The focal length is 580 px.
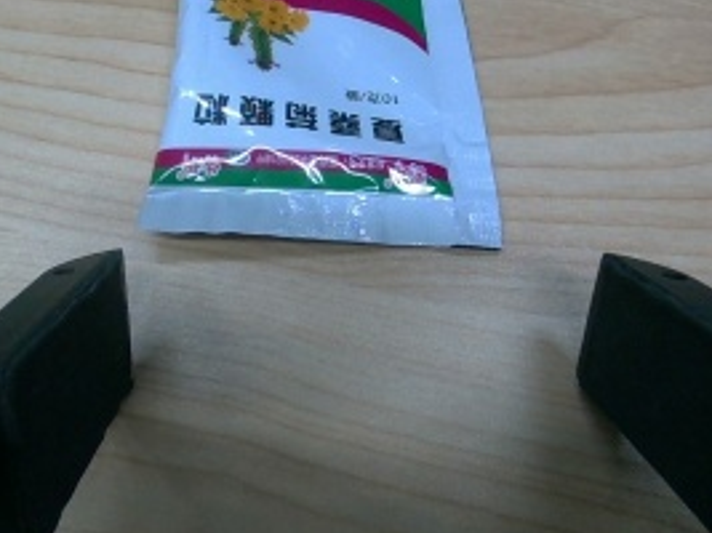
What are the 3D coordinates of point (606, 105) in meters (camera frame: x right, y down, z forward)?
(0.057, -0.037, 0.138)

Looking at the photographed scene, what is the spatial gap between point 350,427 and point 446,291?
3.2 cm

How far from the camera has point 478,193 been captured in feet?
0.40

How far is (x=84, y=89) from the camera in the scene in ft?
0.42

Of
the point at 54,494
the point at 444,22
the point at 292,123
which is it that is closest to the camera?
the point at 54,494

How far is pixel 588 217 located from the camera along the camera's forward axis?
0.405 ft

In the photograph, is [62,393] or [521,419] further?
[521,419]

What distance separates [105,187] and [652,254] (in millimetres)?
112

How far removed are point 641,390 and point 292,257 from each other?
0.06 m

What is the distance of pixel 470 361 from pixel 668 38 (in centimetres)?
10.1

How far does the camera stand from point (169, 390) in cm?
9.9

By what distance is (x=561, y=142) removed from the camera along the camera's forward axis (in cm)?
13.2

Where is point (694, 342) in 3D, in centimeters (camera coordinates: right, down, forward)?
(4.0, 0.9, 7.3)

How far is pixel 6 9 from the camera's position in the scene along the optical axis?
138 mm

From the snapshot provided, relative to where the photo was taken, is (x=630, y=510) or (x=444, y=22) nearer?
(x=630, y=510)

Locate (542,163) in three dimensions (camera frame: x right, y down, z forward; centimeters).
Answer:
(4.0, -2.2, 12.9)

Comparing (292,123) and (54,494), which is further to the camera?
(292,123)

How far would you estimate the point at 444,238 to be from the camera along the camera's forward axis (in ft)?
0.38

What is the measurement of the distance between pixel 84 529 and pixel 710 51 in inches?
6.68

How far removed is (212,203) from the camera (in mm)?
110

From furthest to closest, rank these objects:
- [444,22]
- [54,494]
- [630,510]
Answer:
1. [444,22]
2. [630,510]
3. [54,494]

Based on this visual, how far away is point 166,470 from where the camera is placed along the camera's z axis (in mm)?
93
